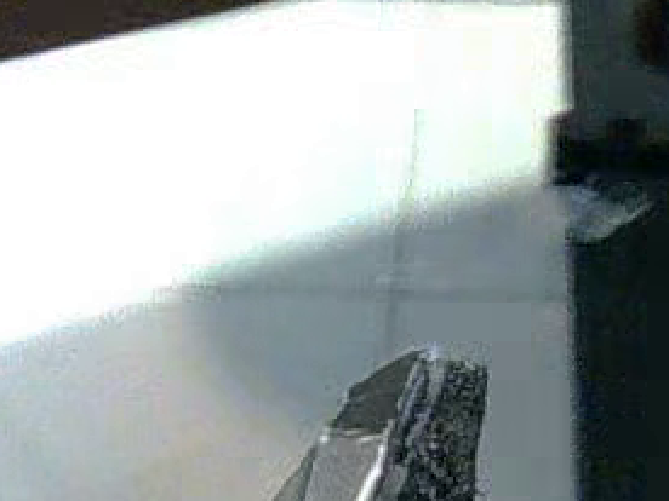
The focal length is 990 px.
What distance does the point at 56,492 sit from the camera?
0.93 meters

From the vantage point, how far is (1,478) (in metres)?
0.95

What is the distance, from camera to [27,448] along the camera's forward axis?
0.96 meters

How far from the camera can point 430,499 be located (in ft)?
0.28

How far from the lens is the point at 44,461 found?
952mm

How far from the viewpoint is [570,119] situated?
0.97 meters

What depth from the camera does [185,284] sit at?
1063 millimetres

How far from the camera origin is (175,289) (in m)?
1.06

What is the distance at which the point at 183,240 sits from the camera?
1.11 metres
